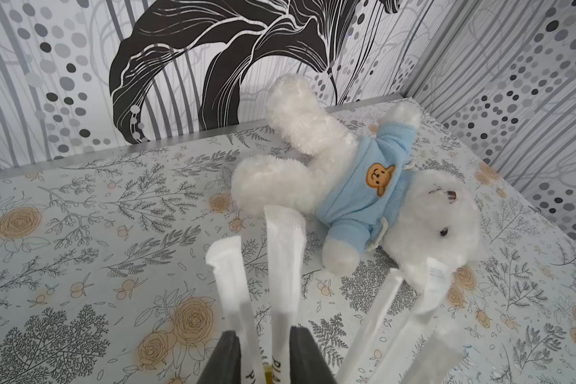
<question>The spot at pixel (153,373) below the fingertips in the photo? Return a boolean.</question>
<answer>True</answer>
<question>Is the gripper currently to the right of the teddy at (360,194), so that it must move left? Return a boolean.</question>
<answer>False</answer>
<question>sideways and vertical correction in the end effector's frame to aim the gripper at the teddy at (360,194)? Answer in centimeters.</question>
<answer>Right by 11.7 cm; down by 5.8 cm</answer>
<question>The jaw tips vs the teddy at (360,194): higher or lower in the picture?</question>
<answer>Lower</answer>
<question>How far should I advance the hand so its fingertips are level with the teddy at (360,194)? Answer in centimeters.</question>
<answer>21.6 cm</answer>
